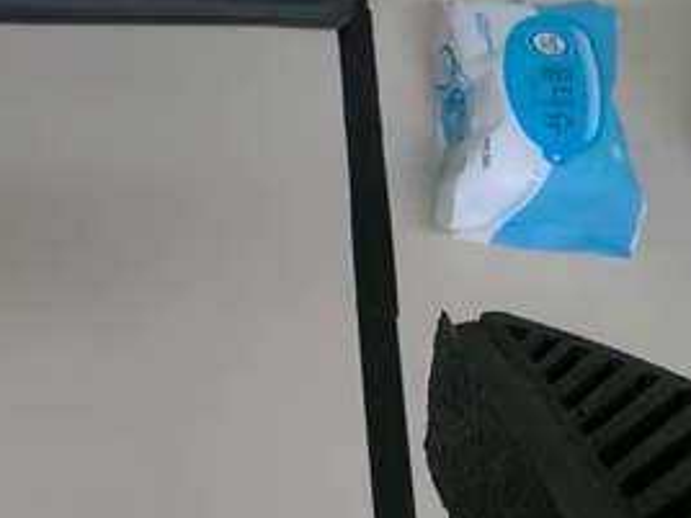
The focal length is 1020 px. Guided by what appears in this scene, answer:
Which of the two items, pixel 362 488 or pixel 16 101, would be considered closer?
pixel 362 488

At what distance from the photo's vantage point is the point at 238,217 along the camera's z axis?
1.618 ft

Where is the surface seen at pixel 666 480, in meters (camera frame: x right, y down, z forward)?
(0.026, 0.018, 0.088)

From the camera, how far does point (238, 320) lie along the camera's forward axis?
1.541 feet

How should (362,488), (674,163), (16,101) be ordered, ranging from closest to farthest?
(362,488) → (16,101) → (674,163)

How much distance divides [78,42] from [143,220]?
4.42 inches

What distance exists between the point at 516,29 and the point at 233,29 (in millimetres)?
145

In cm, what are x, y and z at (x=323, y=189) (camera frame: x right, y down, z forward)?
(-1.2, -3.4, 50.9)

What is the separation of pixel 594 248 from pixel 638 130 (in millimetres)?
100

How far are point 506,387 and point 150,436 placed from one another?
14.04 inches

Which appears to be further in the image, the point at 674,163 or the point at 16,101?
the point at 674,163

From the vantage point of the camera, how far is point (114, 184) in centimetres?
48.9

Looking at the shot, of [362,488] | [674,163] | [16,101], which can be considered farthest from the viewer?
[674,163]

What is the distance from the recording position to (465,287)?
49.9cm

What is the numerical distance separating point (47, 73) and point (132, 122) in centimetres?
5.4

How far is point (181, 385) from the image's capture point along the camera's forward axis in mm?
450

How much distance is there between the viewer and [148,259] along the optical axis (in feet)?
1.557

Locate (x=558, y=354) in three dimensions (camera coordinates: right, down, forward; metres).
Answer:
(0.021, 0.010, 0.106)

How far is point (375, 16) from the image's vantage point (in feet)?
1.848

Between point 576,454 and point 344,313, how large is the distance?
39.0 centimetres

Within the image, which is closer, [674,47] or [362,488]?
[362,488]

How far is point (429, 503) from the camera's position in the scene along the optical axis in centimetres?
44.9

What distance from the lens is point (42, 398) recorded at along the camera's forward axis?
0.435m
